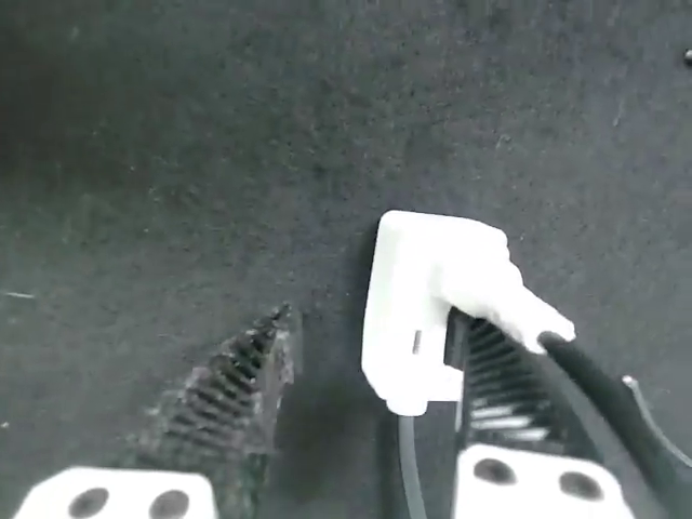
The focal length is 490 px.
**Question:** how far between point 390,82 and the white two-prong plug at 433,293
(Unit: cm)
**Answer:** My estimate is 5.7 centimetres.

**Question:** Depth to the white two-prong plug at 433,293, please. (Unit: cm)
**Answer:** Maybe 12.6 centimetres.

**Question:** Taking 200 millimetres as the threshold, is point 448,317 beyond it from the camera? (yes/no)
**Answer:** No

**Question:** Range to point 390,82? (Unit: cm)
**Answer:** Its depth is about 13.2 centimetres.

